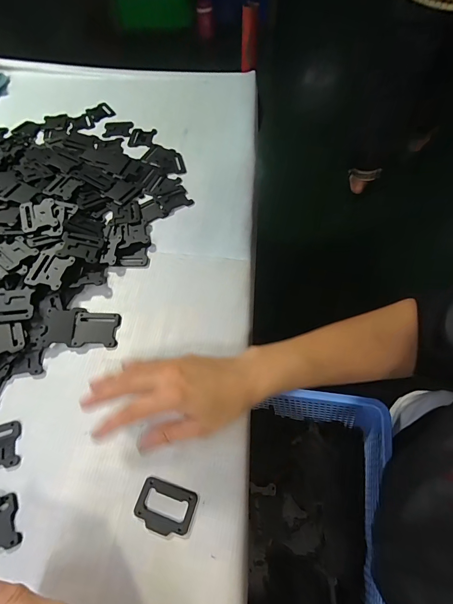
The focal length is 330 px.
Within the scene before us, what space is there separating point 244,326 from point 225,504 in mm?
182

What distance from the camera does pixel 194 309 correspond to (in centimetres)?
40.3

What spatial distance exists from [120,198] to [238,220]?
18.3 centimetres

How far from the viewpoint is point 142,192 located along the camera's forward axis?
0.513 meters

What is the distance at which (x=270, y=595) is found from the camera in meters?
0.363

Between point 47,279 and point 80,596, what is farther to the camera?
point 47,279

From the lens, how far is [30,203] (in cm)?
44.5

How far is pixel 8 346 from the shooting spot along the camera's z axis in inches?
14.32

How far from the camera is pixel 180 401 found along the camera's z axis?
27.2 cm

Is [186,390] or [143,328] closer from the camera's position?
[186,390]

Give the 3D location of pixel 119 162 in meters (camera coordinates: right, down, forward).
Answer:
(-0.180, -0.235, 0.548)

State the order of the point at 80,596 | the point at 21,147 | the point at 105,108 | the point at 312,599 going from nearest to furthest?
the point at 80,596 → the point at 312,599 → the point at 21,147 → the point at 105,108

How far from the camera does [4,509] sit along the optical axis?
0.300m

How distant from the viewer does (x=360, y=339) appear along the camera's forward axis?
320 millimetres

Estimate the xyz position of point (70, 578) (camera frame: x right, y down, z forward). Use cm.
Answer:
(-13.1, 23.3, 27.5)

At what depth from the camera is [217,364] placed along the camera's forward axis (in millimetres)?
303

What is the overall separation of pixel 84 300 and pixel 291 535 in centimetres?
37.8

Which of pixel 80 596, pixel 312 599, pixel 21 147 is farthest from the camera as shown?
pixel 21 147

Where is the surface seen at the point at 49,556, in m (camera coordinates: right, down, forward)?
(-0.154, 0.222, 0.284)

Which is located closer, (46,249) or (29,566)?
(29,566)

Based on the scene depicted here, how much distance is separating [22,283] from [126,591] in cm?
33.6

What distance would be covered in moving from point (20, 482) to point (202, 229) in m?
0.361

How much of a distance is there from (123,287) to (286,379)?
0.803 feet
